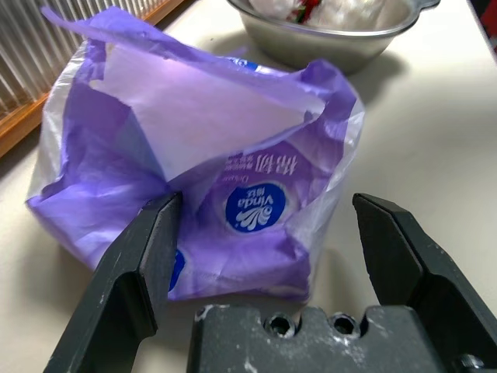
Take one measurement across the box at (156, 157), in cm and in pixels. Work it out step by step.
Actual size ≈ 11.1 cm
Edge pixels: (43, 128), (336, 203)
Size in the image = √((336 - 43)² + (203 - 128)²) = 302 px
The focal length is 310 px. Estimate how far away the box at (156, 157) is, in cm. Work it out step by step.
Distance = focal length · actual size / size in the image = 310 · 11.1 / 302 = 11.4 cm
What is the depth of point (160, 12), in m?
0.281
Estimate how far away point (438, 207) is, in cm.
14.2
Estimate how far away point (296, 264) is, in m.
0.092
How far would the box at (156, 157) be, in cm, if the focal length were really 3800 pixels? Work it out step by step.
Distance = focal length · actual size / size in the image = 3800 · 11.1 / 302 = 139.7 cm
